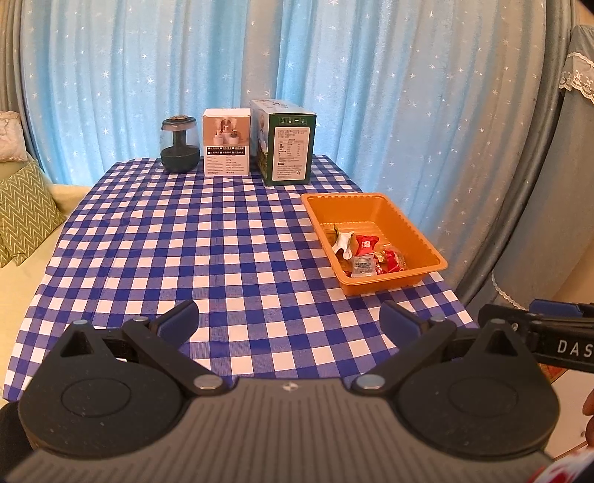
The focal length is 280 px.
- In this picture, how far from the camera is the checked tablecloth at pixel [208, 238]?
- 54.6 centimeters
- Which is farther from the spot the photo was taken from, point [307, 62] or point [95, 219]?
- point [307, 62]
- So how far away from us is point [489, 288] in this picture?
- 111.0 centimeters
